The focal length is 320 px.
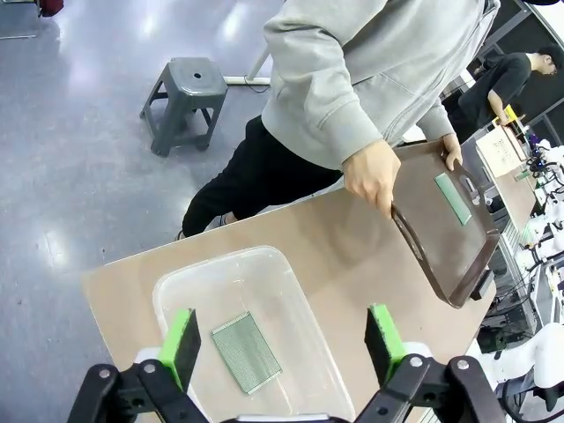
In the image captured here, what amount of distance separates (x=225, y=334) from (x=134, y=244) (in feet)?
3.215

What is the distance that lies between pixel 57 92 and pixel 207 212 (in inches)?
47.04

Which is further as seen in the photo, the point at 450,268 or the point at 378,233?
the point at 378,233

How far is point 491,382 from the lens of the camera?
83.6 centimetres

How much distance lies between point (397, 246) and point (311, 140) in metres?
0.369

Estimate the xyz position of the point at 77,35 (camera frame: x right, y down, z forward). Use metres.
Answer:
(-1.328, -1.159, 1.514)

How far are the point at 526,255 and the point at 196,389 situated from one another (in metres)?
2.064

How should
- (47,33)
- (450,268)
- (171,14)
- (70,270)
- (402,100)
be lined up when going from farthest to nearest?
(171,14) → (47,33) → (70,270) → (402,100) → (450,268)

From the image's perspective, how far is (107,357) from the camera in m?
1.021

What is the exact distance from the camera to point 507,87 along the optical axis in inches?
59.16

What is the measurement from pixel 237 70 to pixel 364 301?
1968mm

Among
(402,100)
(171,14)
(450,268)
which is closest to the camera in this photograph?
(450,268)

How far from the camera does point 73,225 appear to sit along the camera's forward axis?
45.41 inches

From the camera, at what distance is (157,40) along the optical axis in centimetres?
184.1

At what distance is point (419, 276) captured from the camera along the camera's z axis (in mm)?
787

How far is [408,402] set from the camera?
0.078m

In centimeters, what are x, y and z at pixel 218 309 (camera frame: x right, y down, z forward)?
(-10.4, 15.2, 48.6)

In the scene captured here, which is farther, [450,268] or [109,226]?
[109,226]

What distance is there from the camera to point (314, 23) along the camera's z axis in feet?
1.368

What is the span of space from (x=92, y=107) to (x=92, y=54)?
0.460 metres

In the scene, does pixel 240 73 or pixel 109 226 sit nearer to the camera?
pixel 109 226

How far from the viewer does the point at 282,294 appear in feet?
1.601

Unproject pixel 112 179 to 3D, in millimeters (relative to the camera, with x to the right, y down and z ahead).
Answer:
(-798, -165, 1335)
